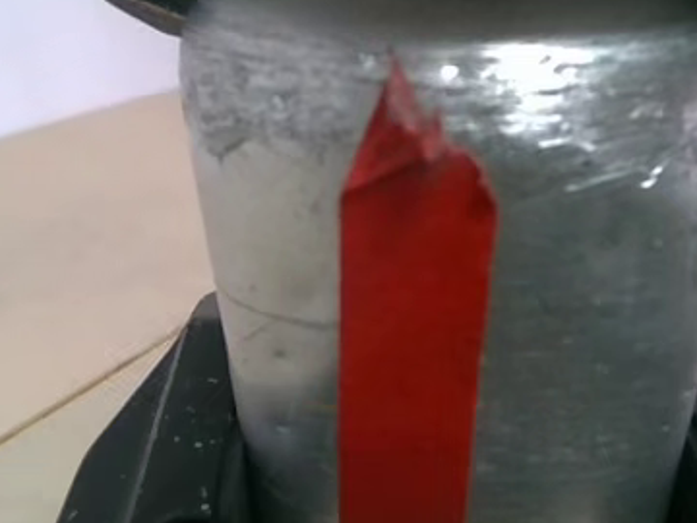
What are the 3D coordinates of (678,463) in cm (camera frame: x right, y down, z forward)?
(2.8, 1.7, 6.4)

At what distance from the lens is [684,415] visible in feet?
0.201

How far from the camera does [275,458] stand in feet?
0.206

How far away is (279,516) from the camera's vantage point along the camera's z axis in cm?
6.5

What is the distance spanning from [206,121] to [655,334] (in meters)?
0.038

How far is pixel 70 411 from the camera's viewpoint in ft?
0.924

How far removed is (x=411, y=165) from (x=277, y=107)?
0.037 feet

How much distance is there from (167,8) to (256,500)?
0.139 ft

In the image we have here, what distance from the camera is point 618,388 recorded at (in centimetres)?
5.6

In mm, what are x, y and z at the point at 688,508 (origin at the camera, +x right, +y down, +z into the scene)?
(28, 20, 63)

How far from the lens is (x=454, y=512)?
0.058 meters

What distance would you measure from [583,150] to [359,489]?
30 millimetres

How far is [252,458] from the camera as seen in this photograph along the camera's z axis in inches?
2.55

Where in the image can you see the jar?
[459, 427]

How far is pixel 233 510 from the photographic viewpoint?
2.41 inches
